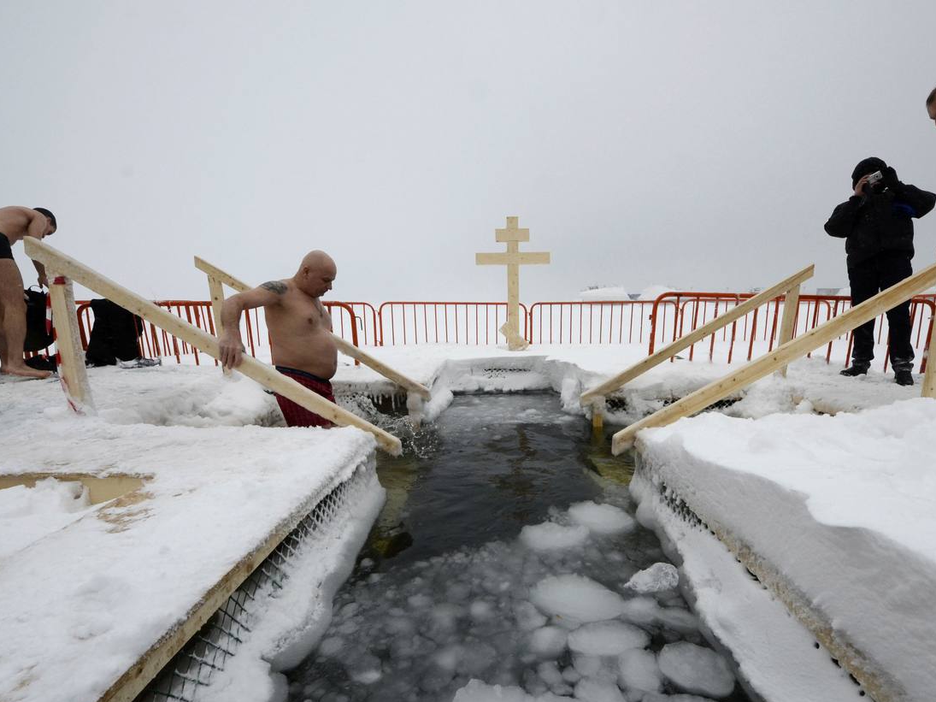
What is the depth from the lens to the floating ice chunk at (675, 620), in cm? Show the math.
Edges: (656, 613), (699, 628)
Actual size parallel to the image plane ≈ 19.5 cm
Size in pixels = √((699 − 656)² + (628 − 613)²) = 46 px
Focal length ≈ 430 px
Distance = focal length × actual size ÷ size in pixels = 430 × 19.5 ÷ 46 = 182.3 cm
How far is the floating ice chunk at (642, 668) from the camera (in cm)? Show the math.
Edges: (618, 671), (660, 671)
Actual size parallel to the image plane ≈ 15.8 cm
Size in pixels = 660 − 618 = 42 px
Distance = focal length × actual size ÷ size in pixels = 430 × 15.8 ÷ 42 = 161.8 cm
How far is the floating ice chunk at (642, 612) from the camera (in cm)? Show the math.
Edges: (623, 611), (657, 611)
Actual size parallel to the image plane ≈ 15.3 cm
Size in pixels = 657 − 623 = 34 px
Distance = focal length × actual size ÷ size in pixels = 430 × 15.3 ÷ 34 = 193.5 cm
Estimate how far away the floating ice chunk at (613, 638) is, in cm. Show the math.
Edges: (568, 644), (647, 634)
Actual size parallel to the image plane ≈ 32.7 cm
Size in pixels = √((647 − 568)² + (644 − 634)²) = 80 px
Distance = focal length × actual size ÷ size in pixels = 430 × 32.7 ÷ 80 = 175.8 cm
